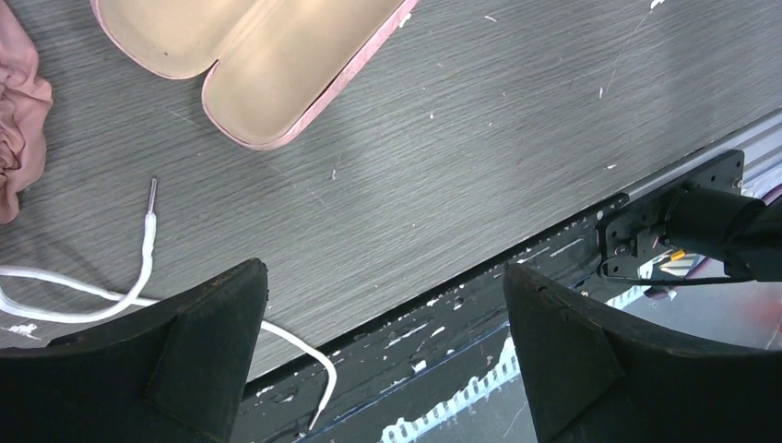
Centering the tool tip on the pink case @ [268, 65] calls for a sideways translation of 6.1 centimetres left.
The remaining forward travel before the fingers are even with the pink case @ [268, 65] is 11.5 centimetres.
